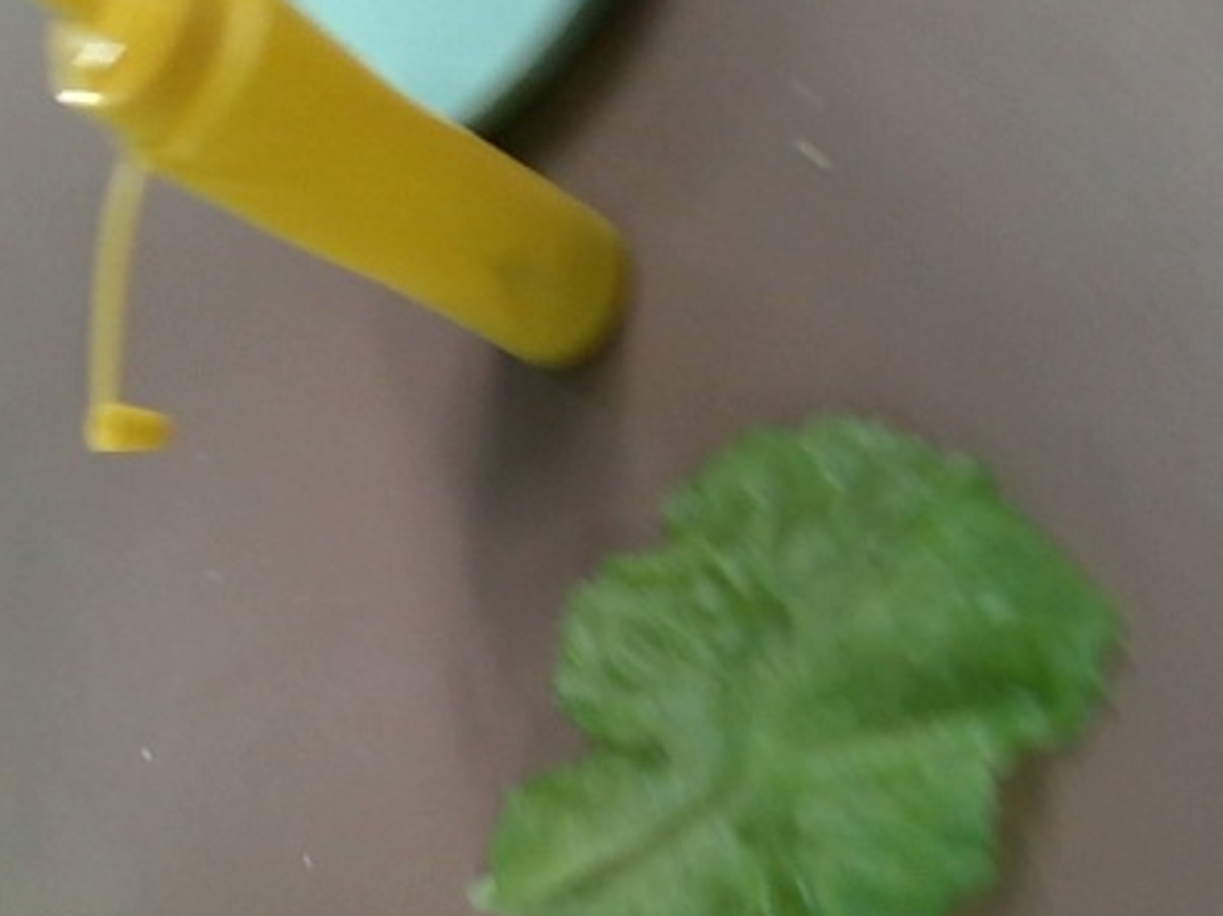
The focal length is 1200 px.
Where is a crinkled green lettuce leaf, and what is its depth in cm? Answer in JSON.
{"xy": [809, 685], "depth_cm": 26.4}
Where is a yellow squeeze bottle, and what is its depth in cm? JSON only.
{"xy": [224, 94], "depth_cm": 22.7}
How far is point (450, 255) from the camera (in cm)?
28.3
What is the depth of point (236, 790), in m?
0.38
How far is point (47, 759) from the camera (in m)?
0.45
